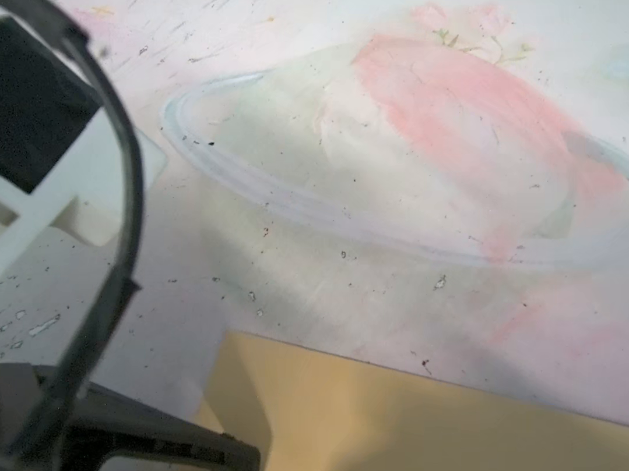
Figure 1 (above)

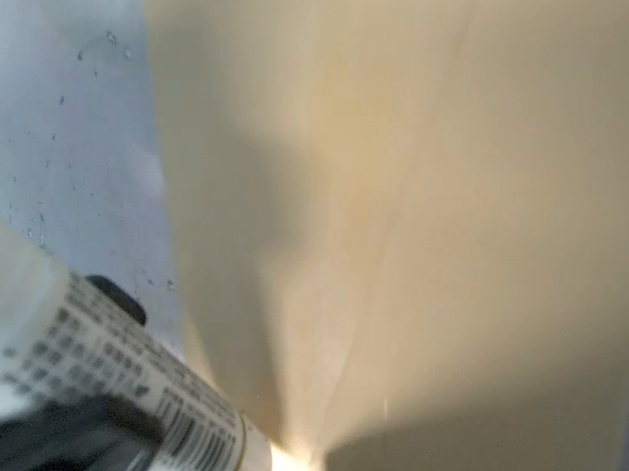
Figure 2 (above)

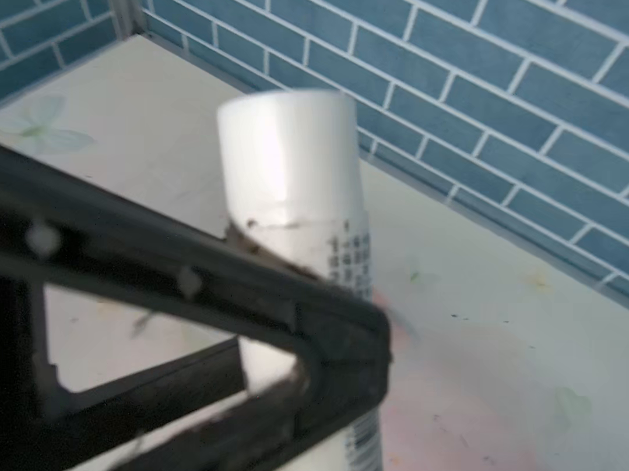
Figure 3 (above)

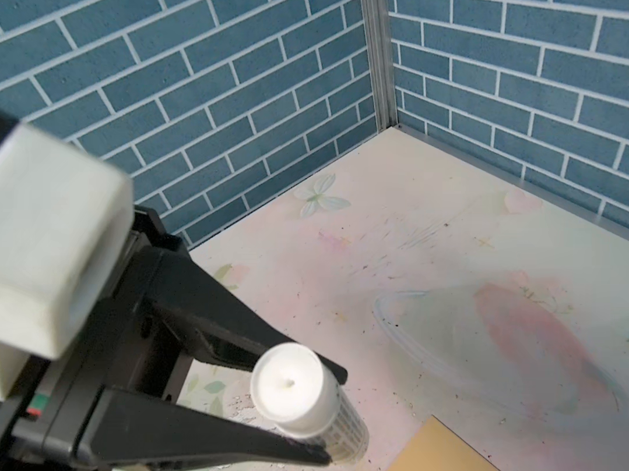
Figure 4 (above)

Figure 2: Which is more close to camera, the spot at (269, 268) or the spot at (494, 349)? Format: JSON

{"answer": "spot at (494, 349)"}

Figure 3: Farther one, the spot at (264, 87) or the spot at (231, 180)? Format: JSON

{"answer": "spot at (264, 87)"}

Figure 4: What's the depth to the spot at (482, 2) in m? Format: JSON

{"answer_m": 0.563}

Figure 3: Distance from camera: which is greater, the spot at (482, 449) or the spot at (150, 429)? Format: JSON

{"answer": "spot at (482, 449)"}

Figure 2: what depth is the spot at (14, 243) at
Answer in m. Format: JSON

{"answer_m": 0.054}

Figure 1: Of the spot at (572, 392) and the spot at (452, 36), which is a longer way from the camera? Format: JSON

{"answer": "spot at (452, 36)"}

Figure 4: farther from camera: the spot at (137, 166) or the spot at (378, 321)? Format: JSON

{"answer": "spot at (137, 166)"}

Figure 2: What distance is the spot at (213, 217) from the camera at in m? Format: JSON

{"answer_m": 0.105}

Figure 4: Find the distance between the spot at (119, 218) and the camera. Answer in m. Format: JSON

{"answer_m": 0.080}

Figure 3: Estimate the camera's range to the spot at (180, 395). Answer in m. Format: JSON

{"answer_m": 0.082}

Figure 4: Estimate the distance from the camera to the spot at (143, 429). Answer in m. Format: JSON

{"answer_m": 0.116}

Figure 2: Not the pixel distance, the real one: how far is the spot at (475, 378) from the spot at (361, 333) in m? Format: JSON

{"answer_m": 0.023}

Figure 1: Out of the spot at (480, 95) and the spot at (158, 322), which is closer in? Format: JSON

{"answer": "spot at (158, 322)"}

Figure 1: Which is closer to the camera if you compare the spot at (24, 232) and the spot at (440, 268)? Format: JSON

{"answer": "spot at (24, 232)"}

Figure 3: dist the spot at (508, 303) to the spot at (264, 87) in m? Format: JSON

{"answer_m": 0.445}

